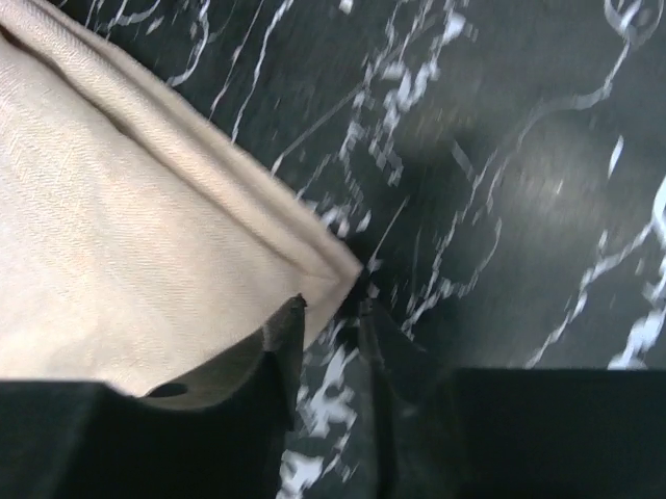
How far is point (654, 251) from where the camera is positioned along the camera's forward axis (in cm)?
14.2

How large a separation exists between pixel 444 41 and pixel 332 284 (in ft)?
0.306

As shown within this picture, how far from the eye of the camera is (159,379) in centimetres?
19.7

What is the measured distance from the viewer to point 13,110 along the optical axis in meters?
0.182

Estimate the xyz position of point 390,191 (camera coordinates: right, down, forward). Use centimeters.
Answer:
(2.1, -2.1, 16.2)

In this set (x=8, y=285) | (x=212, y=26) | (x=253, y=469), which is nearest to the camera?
(x=253, y=469)

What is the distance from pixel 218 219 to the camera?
0.175m

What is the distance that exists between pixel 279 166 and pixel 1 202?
0.406 feet

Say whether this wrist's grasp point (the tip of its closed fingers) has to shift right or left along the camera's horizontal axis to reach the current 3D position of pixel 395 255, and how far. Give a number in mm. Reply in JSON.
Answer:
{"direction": "right", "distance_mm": 25}

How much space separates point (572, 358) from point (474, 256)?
0.050 m

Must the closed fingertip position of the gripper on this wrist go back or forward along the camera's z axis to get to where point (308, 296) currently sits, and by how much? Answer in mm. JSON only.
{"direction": "forward", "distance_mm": 24}

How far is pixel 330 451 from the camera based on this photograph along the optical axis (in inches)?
7.43

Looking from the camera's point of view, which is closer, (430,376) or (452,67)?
(430,376)

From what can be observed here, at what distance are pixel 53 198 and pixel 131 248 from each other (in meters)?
0.039

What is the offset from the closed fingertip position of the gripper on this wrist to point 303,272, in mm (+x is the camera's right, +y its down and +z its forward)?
(-10, -10, 23)

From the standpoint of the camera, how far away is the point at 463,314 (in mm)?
163

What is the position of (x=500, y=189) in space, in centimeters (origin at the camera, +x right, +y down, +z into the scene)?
(5.7, -2.0, 15.2)

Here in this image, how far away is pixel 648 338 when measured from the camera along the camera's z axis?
0.484 feet

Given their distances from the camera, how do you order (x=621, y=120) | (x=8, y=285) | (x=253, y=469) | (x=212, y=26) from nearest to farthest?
(x=253, y=469), (x=621, y=120), (x=212, y=26), (x=8, y=285)

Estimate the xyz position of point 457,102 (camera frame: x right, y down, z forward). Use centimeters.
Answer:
(4.2, -4.9, 15.0)

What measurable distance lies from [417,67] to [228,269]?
102mm

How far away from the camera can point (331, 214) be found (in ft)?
0.555

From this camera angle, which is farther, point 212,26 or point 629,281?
point 212,26

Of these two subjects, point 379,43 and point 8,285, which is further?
point 8,285

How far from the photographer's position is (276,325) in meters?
0.116

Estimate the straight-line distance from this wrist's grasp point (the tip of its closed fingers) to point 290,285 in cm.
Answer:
3.0

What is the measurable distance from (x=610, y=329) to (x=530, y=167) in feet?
0.205
